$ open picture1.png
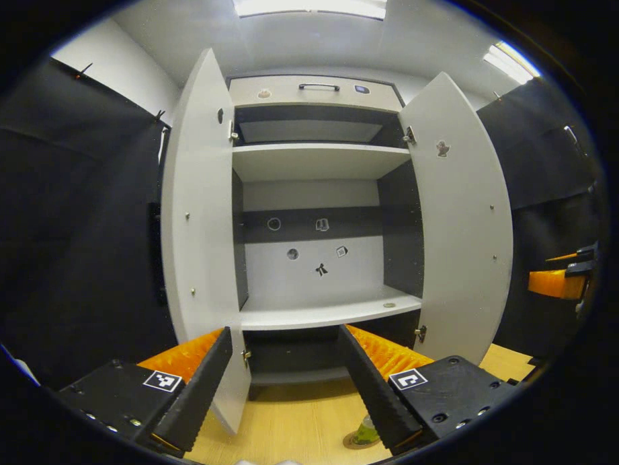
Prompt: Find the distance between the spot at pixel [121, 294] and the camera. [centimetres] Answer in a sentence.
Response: Along the camera's viewing axis, the spot at pixel [121, 294] is 59.8 cm out.

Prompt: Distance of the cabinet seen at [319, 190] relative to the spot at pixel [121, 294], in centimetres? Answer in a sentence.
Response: The distance separating the spot at pixel [121, 294] and the cabinet seen at [319, 190] is roughly 93.0 cm.

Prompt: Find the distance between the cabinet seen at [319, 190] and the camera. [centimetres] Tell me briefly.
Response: The depth of the cabinet seen at [319, 190] is 70.3 cm.

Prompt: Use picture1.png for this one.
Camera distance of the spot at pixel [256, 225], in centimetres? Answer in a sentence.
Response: From where the picture was taken, the spot at pixel [256, 225] is about 65.8 cm away.

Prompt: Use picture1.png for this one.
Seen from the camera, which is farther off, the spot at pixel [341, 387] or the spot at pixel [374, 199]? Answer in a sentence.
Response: Seen from the camera, of the spot at pixel [341, 387] and the spot at pixel [374, 199] the further one is the spot at pixel [374, 199].

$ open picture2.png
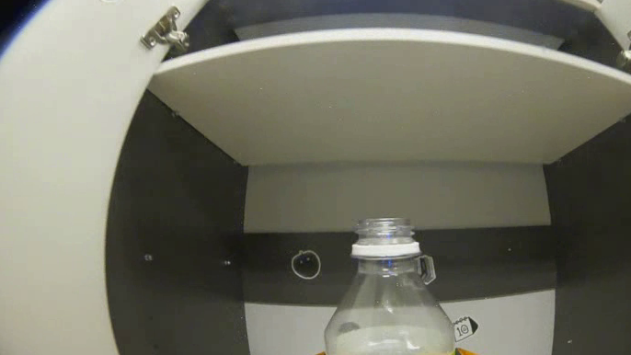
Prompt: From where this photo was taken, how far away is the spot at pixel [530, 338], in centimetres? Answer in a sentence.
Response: The camera sees the spot at pixel [530, 338] at a depth of 27.7 cm.

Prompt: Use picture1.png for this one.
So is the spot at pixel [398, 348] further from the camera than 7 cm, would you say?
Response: Yes.

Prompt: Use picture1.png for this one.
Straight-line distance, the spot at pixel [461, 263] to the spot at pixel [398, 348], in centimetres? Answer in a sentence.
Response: The vector from the spot at pixel [461, 263] to the spot at pixel [398, 348] has a length of 35.4 cm.

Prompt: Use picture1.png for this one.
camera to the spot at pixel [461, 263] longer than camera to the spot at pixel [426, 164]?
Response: No.

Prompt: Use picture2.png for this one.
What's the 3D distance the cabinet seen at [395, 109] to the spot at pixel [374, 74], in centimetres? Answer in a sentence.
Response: Taking depth into account, the cabinet seen at [395, 109] and the spot at pixel [374, 74] are 6.7 cm apart.

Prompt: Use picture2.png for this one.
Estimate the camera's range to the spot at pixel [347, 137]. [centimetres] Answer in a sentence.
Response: The distance from the camera to the spot at pixel [347, 137] is 37.0 cm.

